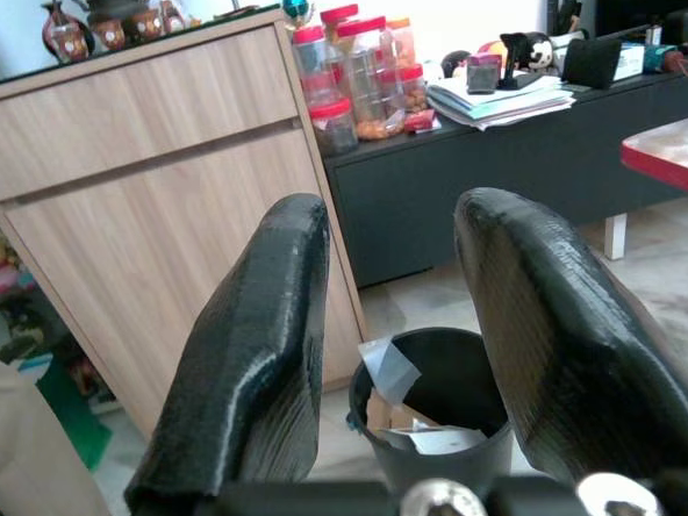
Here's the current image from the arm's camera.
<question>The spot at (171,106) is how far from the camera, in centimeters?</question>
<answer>75.7 centimeters</answer>
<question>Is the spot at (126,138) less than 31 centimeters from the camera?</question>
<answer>no</answer>
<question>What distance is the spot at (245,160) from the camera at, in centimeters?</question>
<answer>81.8 centimeters</answer>
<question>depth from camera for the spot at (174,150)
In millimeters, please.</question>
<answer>792 millimeters</answer>
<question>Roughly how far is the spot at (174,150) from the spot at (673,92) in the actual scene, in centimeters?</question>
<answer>104.1 centimeters</answer>
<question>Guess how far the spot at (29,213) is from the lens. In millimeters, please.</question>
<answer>807 millimeters</answer>
